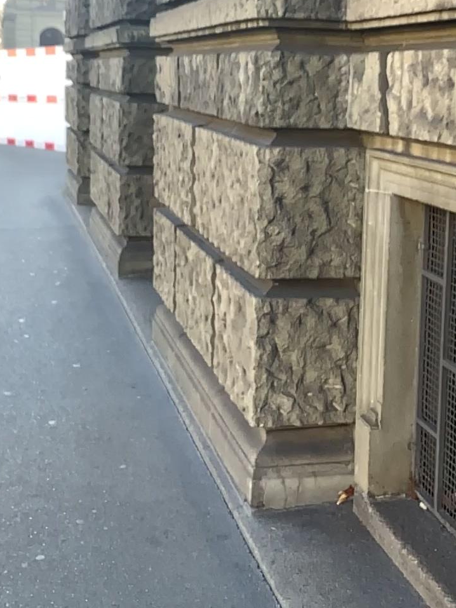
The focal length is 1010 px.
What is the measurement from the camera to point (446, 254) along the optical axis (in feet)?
10.1

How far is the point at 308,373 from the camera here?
11.4 feet

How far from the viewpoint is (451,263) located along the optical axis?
307cm

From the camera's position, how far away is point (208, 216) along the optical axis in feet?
13.3

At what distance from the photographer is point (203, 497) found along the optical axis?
3.71m

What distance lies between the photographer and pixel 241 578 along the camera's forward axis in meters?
3.12

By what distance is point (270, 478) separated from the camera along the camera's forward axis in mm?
3568

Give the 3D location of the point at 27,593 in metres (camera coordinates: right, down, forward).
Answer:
(-0.58, 0.83, 3.05)

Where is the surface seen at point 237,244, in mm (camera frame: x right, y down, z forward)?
(34, -216, 3712)

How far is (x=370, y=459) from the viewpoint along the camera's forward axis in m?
3.41

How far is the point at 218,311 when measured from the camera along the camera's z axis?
393cm

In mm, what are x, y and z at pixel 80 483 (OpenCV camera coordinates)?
(-545, 655, 3833)
